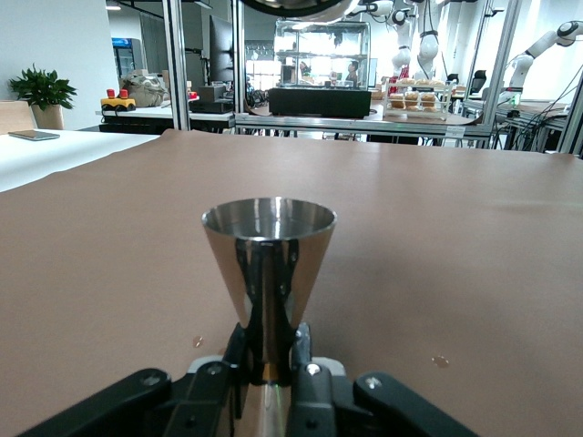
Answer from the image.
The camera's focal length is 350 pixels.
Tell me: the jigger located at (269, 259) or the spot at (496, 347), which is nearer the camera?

The jigger located at (269, 259)

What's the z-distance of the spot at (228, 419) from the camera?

11.1 centimeters

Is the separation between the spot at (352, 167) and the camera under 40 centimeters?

No

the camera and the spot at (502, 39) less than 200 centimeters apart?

Yes

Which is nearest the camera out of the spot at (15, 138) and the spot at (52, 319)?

The spot at (52, 319)

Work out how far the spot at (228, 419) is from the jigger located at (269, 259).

5.2 centimeters

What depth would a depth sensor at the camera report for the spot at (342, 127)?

163.2 centimeters

